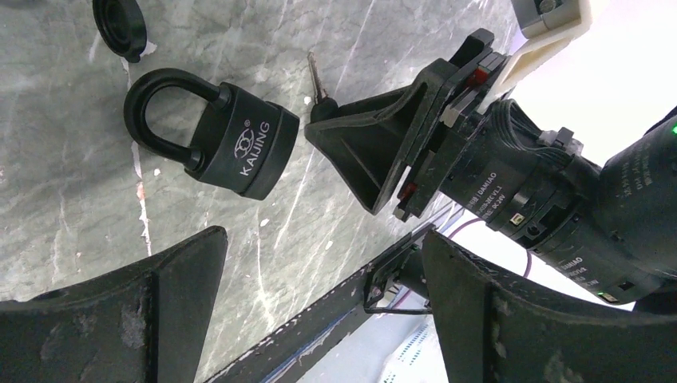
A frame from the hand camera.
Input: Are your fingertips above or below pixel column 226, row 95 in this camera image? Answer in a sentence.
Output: The fingertips appear below pixel column 226, row 95 in the camera image.
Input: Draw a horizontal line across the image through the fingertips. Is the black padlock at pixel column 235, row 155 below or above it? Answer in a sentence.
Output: The black padlock at pixel column 235, row 155 appears above the fingertips in the image.
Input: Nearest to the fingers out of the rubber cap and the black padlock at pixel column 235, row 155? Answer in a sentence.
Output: The hand is nearer to either the rubber cap or the black padlock, and that one is the black padlock.
